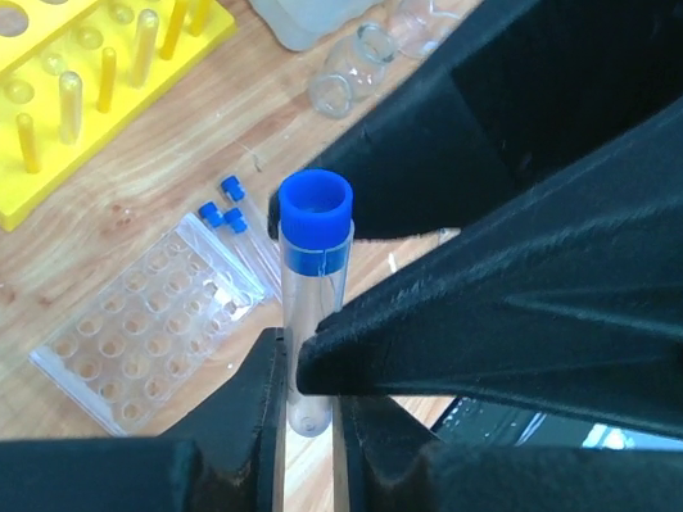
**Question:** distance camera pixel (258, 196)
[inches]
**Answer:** 16.7 inches

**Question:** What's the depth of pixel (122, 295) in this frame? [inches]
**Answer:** 14.2 inches

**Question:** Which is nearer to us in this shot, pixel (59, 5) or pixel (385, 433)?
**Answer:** Pixel (385, 433)

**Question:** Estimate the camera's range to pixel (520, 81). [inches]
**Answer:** 4.2 inches

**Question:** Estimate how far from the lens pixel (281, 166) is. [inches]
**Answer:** 17.2 inches

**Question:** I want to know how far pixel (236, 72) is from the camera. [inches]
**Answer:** 17.4 inches

